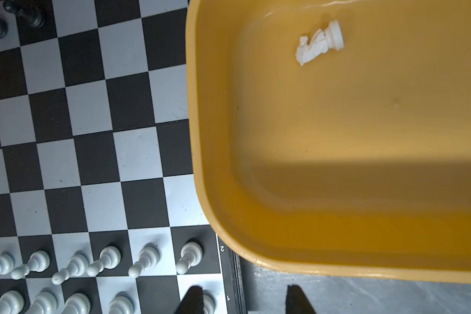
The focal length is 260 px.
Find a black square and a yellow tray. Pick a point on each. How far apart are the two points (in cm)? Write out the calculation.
Black square: pixel (144, 199), depth ≈ 19.9 cm
Yellow tray: pixel (427, 155), depth ≈ 17.5 cm
Difference across the image ≈ 20.1 cm
Depth difference = 19.9 − 17.5 = 2.4 cm
Distance = √(difference across the image² + depth difference²) = √(20.1² + 2.4²) = 20.2 cm
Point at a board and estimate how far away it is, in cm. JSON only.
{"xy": [41, 123], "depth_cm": 21.1}
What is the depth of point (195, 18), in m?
0.134
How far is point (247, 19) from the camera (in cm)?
18.2
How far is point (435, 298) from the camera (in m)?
0.186
